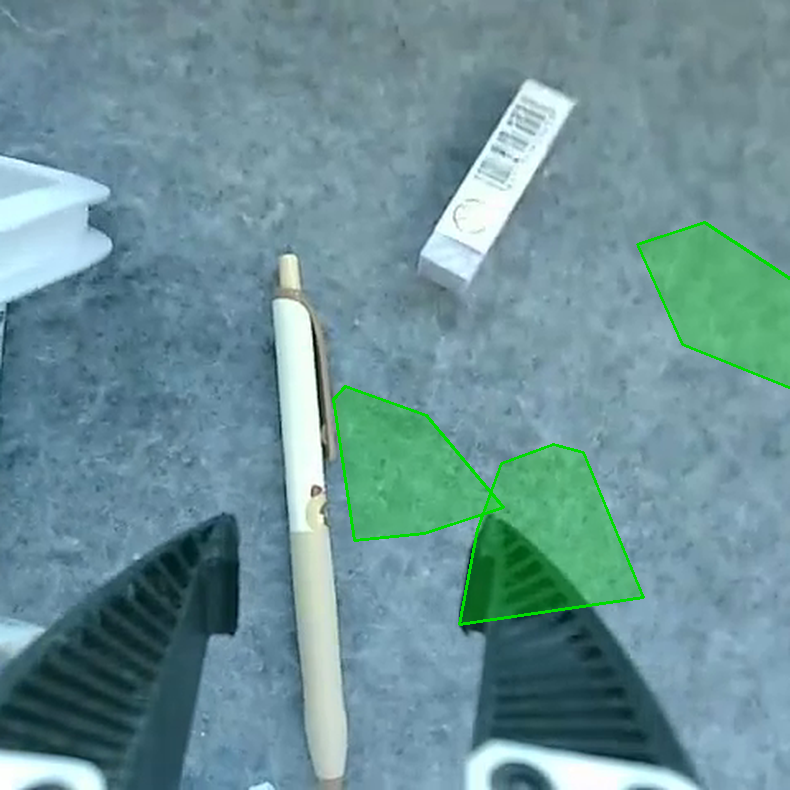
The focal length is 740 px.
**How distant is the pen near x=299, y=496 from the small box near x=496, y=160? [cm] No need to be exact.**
10 cm

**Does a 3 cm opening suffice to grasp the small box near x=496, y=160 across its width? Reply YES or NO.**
YES

